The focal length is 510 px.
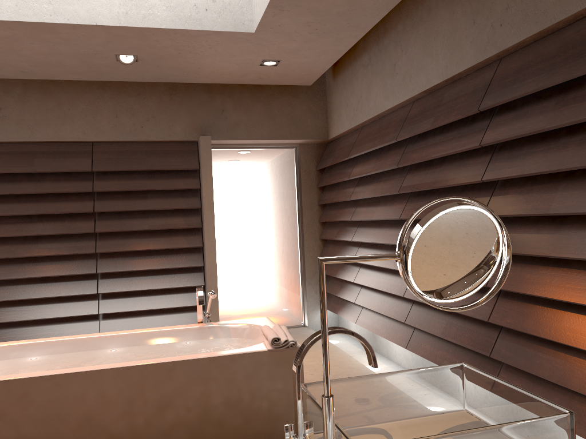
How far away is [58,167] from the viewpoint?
4629mm

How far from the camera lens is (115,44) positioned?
3.67 meters

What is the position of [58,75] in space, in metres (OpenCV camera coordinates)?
(-2.00, -1.23, 4.33)

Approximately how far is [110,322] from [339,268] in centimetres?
226

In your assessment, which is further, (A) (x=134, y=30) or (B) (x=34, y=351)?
(A) (x=134, y=30)

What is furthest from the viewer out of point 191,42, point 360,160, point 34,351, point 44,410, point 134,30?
point 360,160

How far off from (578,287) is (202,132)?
374 centimetres

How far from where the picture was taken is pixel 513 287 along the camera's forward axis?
252 centimetres

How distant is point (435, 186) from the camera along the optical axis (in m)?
3.17

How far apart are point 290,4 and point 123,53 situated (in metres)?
1.47

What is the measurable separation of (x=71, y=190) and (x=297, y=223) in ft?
7.48

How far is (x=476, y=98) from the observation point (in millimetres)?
2802

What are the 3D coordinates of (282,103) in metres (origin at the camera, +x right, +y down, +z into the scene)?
(-0.11, -1.20, 5.23)

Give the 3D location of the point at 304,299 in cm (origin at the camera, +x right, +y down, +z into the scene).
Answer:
(13, 87, 553)

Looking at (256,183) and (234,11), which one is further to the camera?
(256,183)

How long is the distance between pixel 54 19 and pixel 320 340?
3.43 m

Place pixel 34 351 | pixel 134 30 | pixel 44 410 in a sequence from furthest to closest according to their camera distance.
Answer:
pixel 134 30
pixel 34 351
pixel 44 410

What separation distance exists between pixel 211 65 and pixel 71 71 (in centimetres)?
117

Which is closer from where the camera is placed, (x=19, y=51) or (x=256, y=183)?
(x=19, y=51)

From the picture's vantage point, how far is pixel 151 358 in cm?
291

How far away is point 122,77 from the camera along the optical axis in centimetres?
448

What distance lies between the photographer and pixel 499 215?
2.59 metres

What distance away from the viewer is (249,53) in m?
4.00
